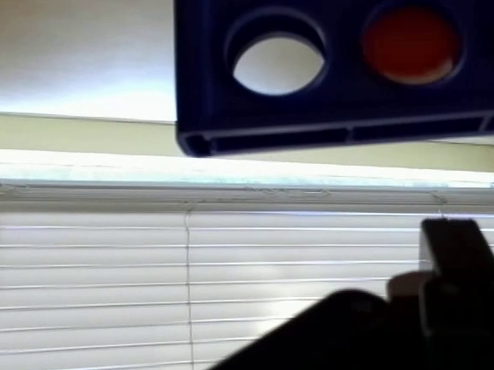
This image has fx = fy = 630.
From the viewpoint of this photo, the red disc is 0.16 m away.
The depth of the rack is 0.15 m.
